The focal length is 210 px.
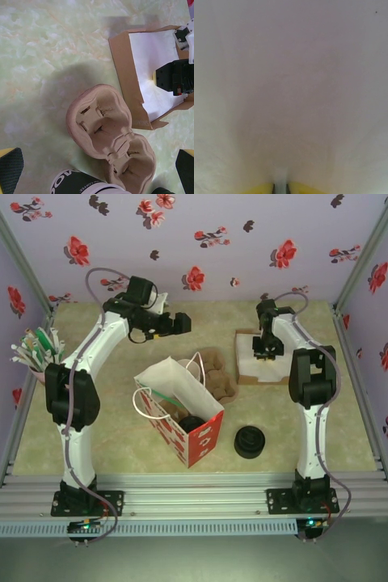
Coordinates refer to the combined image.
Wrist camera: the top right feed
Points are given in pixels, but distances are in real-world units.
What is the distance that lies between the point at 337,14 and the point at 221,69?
0.043 metres

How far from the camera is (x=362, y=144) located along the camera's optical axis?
83mm

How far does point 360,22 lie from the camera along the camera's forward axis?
0.073m

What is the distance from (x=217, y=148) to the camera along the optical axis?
7.8cm

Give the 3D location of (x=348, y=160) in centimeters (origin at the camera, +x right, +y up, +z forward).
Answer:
(2.3, -2.5, 8.4)

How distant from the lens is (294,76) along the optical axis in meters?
0.075

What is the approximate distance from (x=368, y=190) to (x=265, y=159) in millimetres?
46

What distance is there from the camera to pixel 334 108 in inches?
3.11

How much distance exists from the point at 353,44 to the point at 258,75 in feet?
0.112

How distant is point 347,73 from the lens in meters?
0.076

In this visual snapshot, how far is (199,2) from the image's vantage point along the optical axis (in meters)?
0.066

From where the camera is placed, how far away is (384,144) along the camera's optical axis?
8.4 centimetres

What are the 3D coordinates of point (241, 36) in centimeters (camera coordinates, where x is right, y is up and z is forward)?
(-1.6, 2.0, 7.0)

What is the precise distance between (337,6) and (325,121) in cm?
4.0

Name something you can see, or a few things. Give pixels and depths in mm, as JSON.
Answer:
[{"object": "white napkin", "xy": [275, 88], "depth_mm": 75}]
